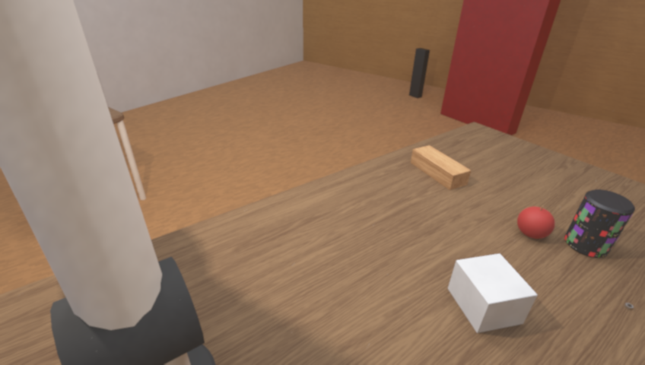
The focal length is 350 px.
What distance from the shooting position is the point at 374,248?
26.49 inches

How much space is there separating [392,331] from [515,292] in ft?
0.602

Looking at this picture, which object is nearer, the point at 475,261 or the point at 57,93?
the point at 57,93

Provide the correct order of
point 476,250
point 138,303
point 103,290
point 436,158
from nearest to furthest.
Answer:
1. point 103,290
2. point 138,303
3. point 476,250
4. point 436,158

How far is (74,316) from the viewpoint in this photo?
306 mm

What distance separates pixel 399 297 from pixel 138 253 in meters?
0.412

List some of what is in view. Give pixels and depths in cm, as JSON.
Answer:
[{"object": "block", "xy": [440, 167], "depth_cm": 85.9}, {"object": "box", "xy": [490, 293], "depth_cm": 50.2}, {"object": "can", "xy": [598, 223], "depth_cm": 62.6}]

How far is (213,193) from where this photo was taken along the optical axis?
188.9 cm

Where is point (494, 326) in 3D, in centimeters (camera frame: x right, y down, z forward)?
(25.3, 21.3, 52.2)

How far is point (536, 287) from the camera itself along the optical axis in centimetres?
59.9

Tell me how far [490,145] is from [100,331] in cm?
105.9

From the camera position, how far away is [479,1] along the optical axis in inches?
94.82

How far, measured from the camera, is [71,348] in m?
0.292

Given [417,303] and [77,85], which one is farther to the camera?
[417,303]

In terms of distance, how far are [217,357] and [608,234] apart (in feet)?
2.242

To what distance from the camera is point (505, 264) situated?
1.809 ft

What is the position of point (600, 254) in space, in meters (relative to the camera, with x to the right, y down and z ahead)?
(0.513, 0.133, 0.652)

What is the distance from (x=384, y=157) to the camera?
0.990m
